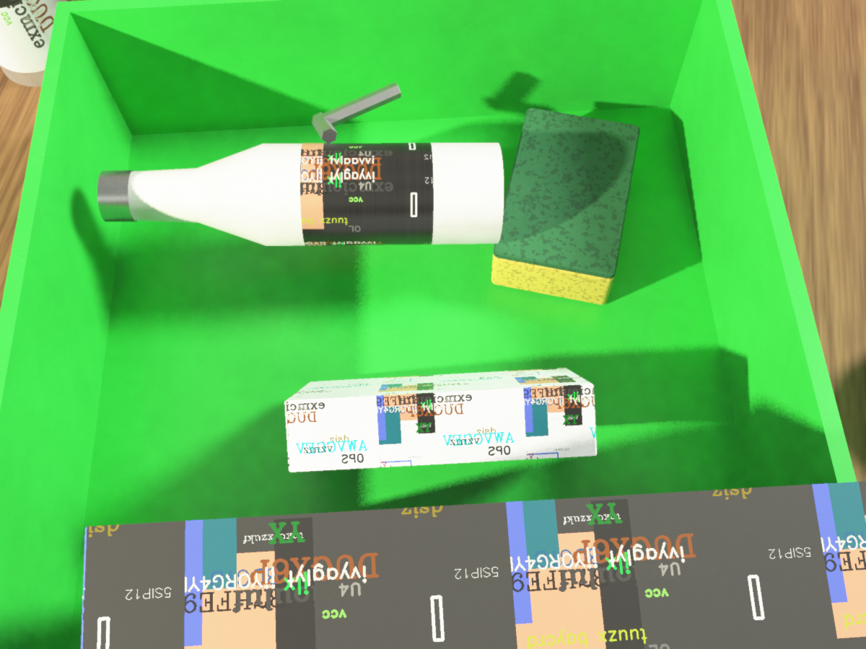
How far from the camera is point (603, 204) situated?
569 mm

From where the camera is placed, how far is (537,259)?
553 mm

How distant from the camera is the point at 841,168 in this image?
24.77 inches

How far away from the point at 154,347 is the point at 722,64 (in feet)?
1.260

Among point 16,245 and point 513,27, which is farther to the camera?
point 513,27

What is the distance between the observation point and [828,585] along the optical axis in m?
0.322

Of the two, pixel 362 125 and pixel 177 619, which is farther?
pixel 362 125

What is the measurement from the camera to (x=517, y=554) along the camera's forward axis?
0.319 meters

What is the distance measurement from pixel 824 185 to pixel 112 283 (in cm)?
47.9

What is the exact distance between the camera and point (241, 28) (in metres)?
0.568

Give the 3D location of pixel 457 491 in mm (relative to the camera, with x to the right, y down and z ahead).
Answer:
(14, 97, 532)

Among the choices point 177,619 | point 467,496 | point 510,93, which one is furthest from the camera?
point 510,93

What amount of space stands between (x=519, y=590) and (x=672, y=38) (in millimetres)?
411

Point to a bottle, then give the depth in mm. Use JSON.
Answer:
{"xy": [325, 194], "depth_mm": 517}

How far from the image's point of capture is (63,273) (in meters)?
0.519

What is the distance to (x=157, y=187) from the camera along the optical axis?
1.726 ft

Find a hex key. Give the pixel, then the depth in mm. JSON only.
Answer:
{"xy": [353, 110], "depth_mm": 545}

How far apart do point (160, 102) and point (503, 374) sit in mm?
305

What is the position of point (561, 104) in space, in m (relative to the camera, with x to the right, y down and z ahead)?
(0.091, -0.154, 0.647)
